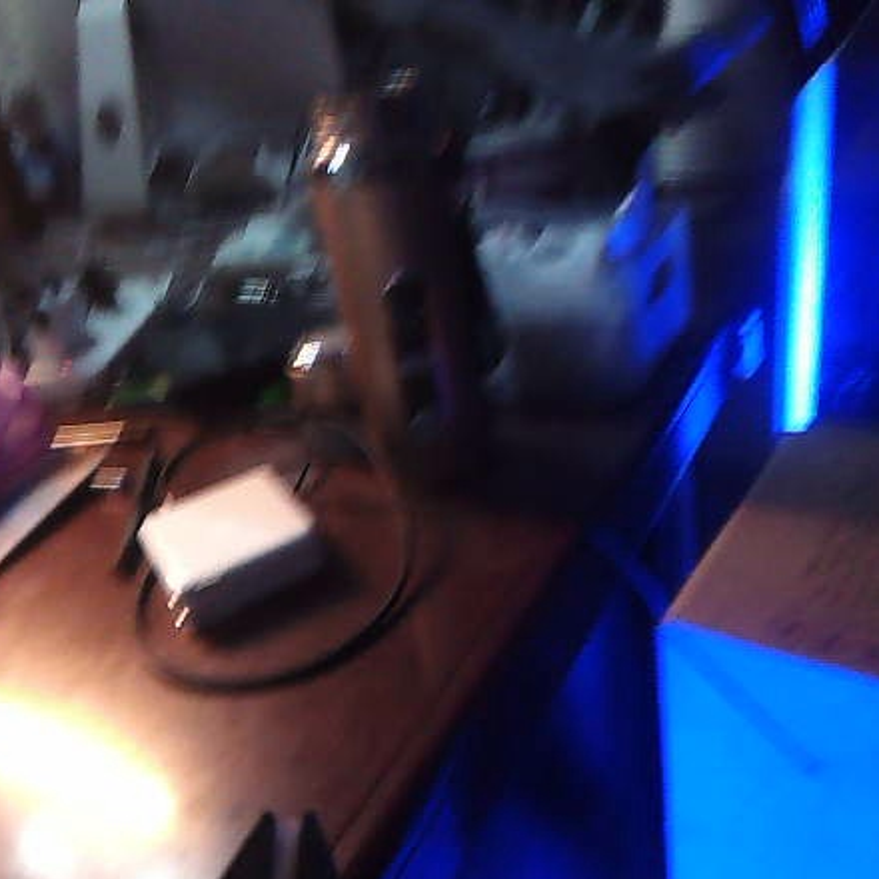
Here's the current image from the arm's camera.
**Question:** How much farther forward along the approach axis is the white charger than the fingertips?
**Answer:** 31.8 centimeters

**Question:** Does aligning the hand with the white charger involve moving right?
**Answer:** no

